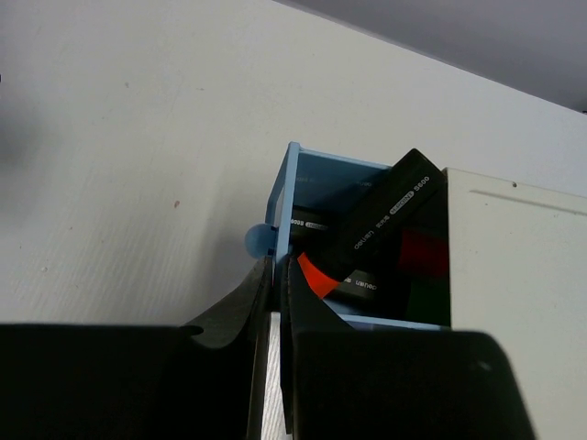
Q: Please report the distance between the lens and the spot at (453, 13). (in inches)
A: 16.1 inches.
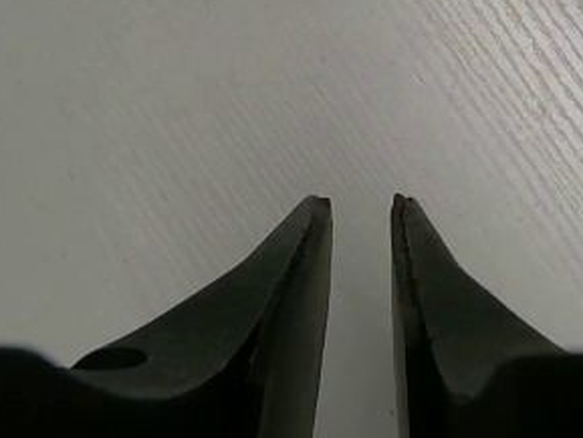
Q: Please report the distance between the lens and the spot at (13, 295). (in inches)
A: 12.4 inches.
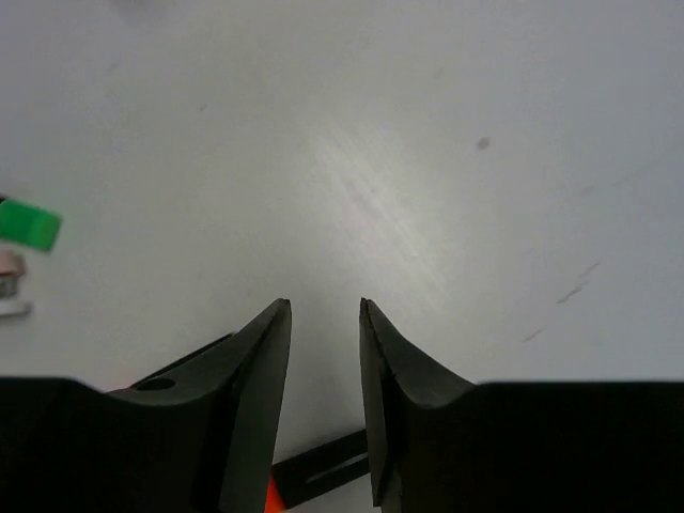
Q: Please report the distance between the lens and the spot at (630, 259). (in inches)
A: 10.9 inches.
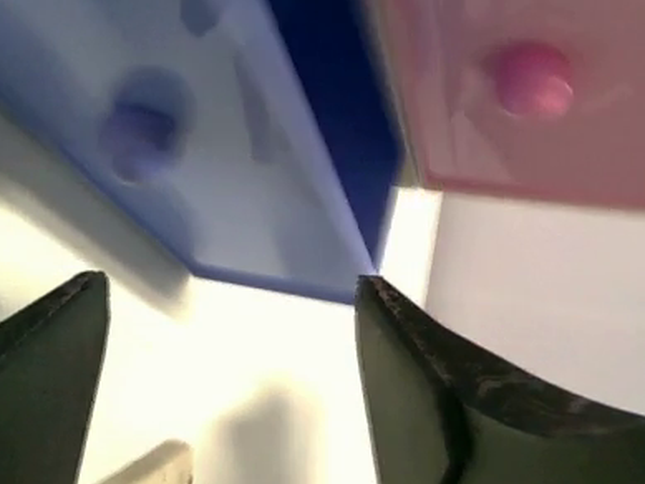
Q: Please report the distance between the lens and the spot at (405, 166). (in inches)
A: 9.5 inches.
